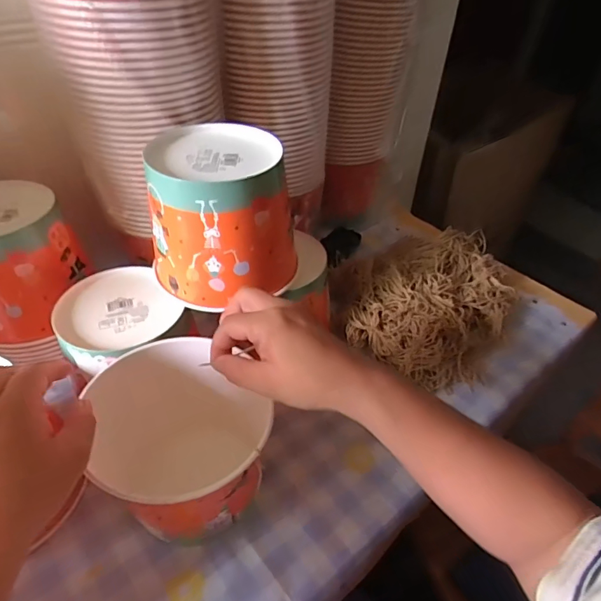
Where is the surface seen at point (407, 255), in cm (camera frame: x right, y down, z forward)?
(16.5, -6.8, 67.6)

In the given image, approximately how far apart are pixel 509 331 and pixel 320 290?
11.55 inches

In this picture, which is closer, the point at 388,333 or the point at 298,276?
the point at 298,276

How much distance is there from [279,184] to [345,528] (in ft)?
1.144

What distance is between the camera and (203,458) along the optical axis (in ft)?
1.585

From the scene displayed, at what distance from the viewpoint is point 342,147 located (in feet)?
2.478

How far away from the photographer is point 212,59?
49.6 cm

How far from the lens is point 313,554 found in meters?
0.407

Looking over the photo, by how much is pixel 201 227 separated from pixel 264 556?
1.031 ft

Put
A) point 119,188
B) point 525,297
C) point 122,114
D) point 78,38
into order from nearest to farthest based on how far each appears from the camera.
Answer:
point 78,38
point 122,114
point 119,188
point 525,297

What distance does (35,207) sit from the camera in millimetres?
523

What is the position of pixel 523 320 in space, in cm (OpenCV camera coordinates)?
(34.1, 3.1, 66.2)

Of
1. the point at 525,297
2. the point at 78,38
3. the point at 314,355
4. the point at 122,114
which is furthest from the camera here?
the point at 525,297

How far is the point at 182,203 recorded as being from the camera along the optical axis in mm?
403

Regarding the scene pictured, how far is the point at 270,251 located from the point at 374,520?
0.293m

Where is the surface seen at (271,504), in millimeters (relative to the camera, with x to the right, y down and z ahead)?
(-29, 210, 444)

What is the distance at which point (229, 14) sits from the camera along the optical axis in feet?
1.631

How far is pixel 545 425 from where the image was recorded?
36.39 inches

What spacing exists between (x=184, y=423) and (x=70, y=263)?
23.4 centimetres

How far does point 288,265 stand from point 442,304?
0.235 meters

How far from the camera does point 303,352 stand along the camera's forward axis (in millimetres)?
310

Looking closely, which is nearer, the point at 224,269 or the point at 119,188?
the point at 224,269

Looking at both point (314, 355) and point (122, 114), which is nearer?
point (314, 355)
